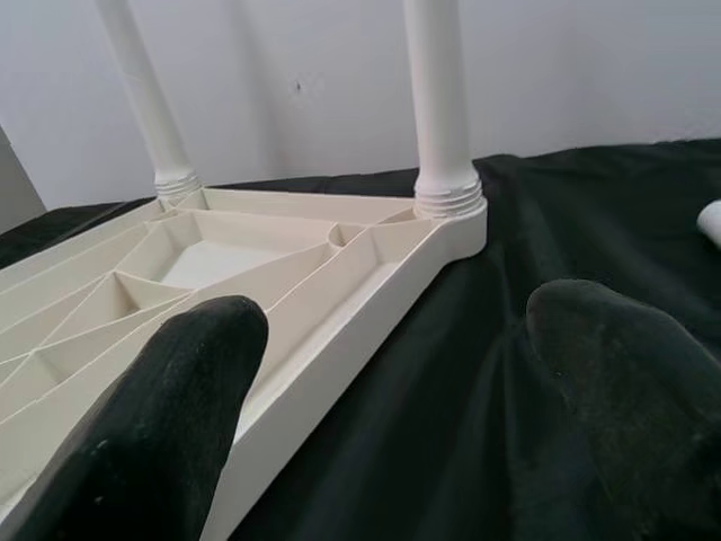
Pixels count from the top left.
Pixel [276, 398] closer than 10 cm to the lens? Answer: No
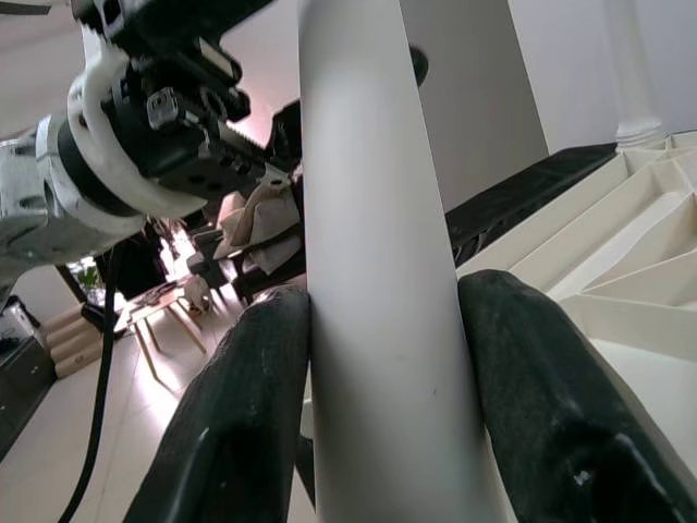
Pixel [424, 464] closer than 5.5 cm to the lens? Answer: No
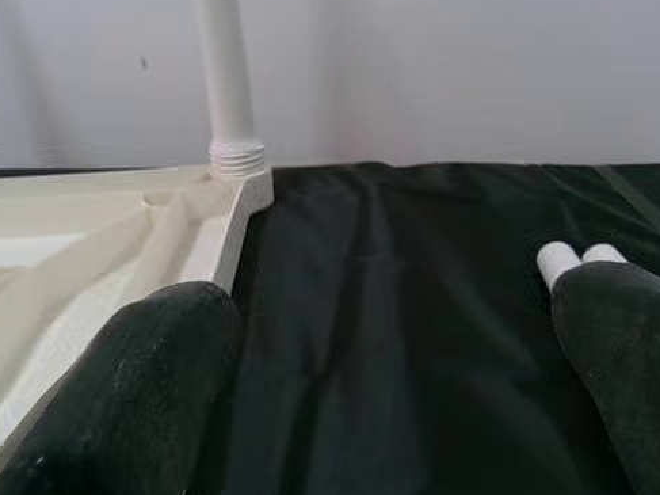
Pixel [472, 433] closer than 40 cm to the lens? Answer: Yes
